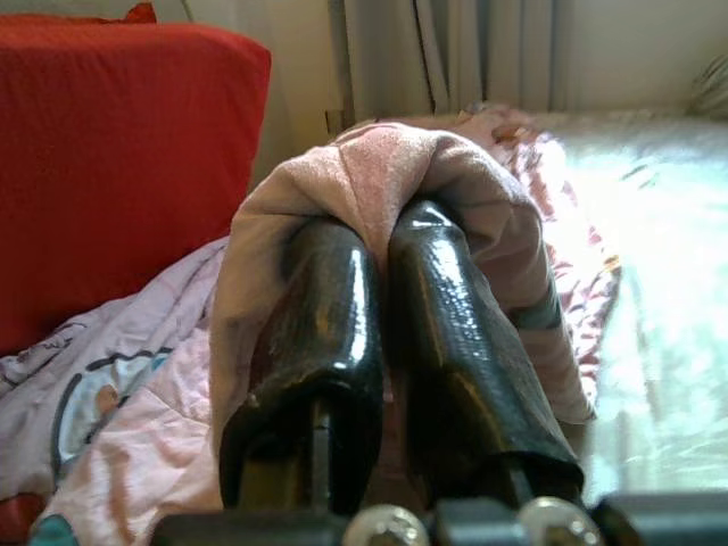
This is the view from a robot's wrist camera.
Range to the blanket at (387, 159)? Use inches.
3.3 in

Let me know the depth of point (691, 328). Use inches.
23.6 in

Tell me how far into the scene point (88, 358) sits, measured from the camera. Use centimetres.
56.4 cm

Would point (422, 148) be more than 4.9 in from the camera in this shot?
no

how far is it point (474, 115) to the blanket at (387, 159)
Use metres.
1.282 m

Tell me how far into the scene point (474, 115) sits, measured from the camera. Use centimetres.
125.5 cm

